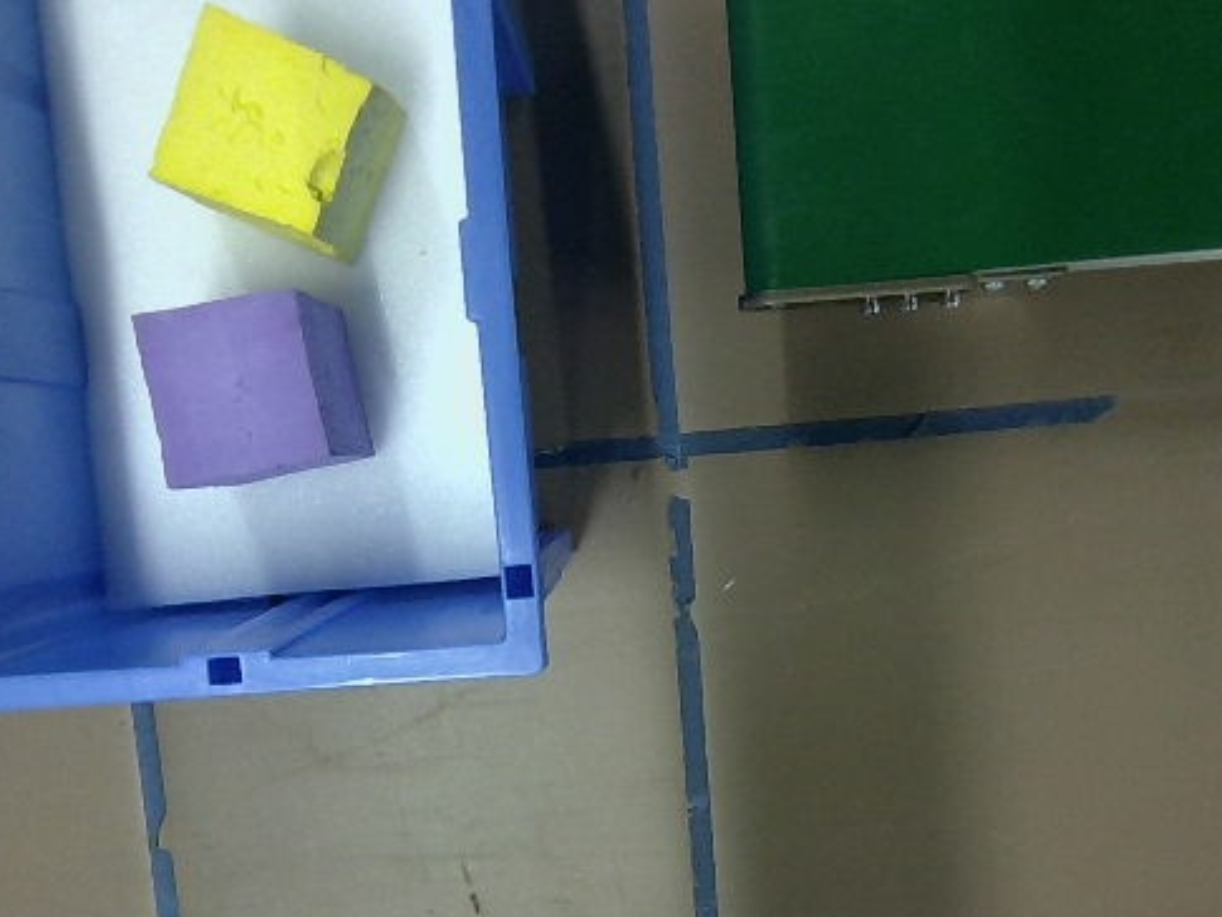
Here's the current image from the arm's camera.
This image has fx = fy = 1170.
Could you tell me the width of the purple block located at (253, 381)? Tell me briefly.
The physical width of the purple block located at (253, 381) comes out to 2.8 inches.
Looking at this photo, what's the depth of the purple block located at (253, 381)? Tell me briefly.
In this image, the depth of the purple block located at (253, 381) is roughly 16.0 inches.
